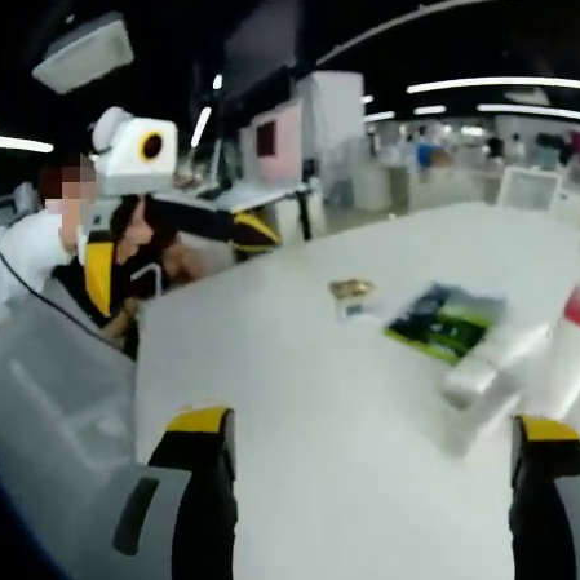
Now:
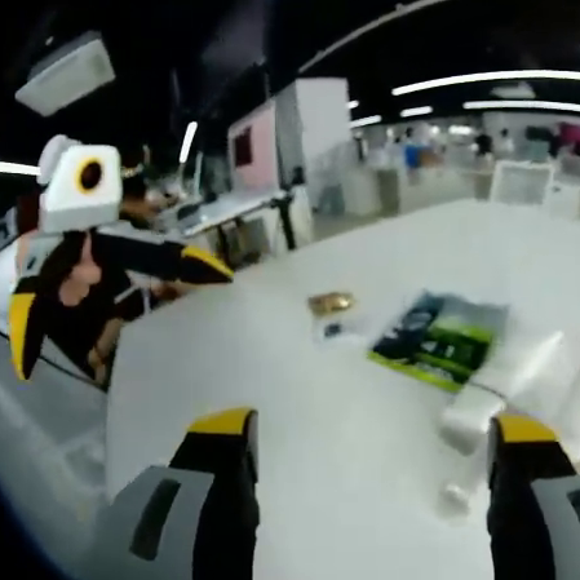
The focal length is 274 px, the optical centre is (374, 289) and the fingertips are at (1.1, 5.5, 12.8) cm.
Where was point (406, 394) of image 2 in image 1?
[414, 365]
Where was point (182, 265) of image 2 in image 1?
[234, 230]
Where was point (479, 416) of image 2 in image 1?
[475, 381]
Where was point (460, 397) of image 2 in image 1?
[460, 367]
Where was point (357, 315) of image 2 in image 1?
[374, 300]
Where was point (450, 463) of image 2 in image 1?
[449, 419]
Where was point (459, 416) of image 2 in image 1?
[458, 381]
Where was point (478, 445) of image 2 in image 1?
[473, 402]
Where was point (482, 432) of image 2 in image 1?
[477, 392]
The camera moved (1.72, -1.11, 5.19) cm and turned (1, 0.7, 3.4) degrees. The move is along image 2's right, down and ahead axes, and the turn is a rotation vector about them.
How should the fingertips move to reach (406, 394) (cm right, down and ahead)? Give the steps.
Same point in image 1: (414, 365)
Lens distortion: too large to triangulate
Depth ~ 23.5 cm
Right of the camera ~ 2.9 cm
Down from the camera ~ 9.5 cm
Offset = (right, down, depth) - fingertips = (2.9, 9.5, 23.5) - (1.1, 5.5, 12.8) = (1.8, 4.0, 10.7) cm
Between the fingers? no
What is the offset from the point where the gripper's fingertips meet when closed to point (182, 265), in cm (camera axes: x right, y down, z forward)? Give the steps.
Same point in image 1: (234, 230)
Lens distortion: too large to triangulate
Depth ~ 17.4 cm
Right of the camera ~ -14.8 cm
Down from the camera ~ -1.9 cm
Offset = (right, down, depth) - fingertips = (-14.8, -1.9, 17.4) - (1.1, 5.5, 12.8) = (-15.9, -7.4, 4.6) cm
Between the fingers? no
